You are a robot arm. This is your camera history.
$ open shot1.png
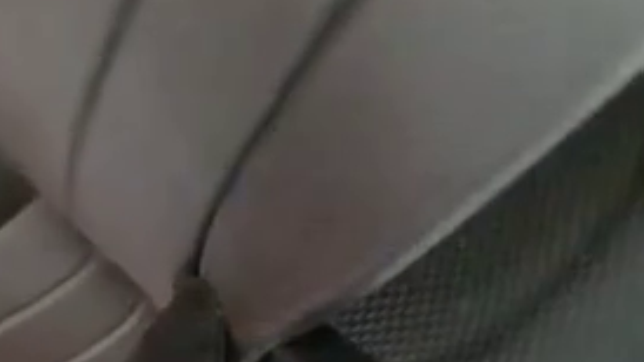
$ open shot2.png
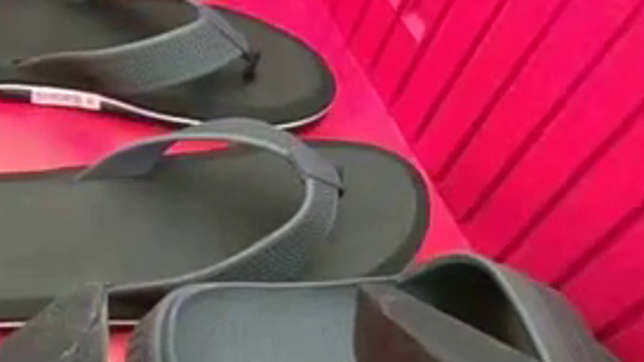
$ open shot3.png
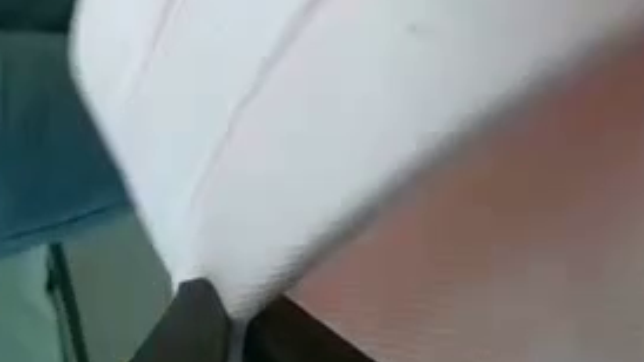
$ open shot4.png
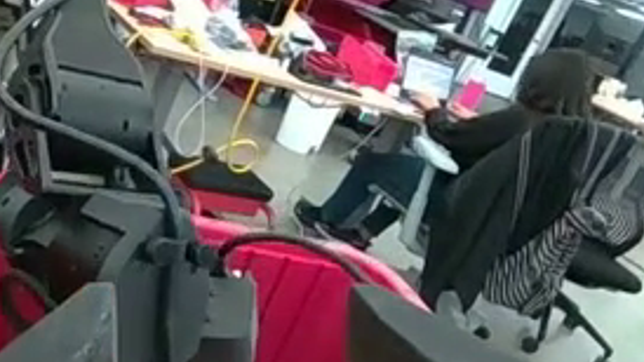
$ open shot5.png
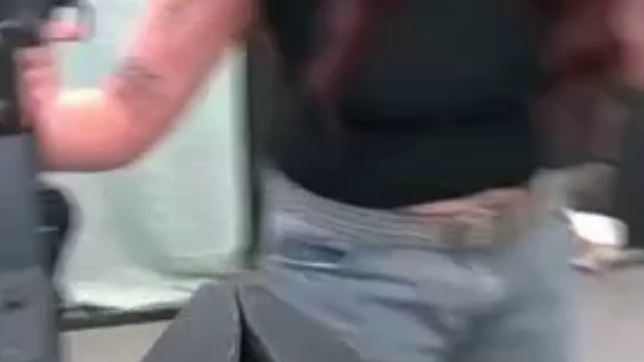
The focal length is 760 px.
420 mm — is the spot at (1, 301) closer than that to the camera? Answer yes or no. yes
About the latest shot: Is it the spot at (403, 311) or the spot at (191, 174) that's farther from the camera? the spot at (191, 174)
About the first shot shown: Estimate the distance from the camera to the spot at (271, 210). 103 mm
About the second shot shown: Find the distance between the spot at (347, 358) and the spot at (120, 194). 167 mm
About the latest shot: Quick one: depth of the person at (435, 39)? 706 mm
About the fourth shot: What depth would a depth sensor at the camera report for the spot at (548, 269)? 2755 mm
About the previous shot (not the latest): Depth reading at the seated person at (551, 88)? 2786 mm
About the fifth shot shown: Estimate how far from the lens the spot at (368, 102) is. 721 mm
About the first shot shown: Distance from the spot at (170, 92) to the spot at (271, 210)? 29 mm
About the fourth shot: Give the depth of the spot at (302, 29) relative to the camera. 2979 mm
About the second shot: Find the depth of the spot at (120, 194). 384 mm
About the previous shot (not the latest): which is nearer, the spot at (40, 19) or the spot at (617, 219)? the spot at (40, 19)
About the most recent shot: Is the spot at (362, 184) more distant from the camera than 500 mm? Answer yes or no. yes
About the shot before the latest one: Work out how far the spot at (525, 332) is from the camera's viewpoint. 3672 mm
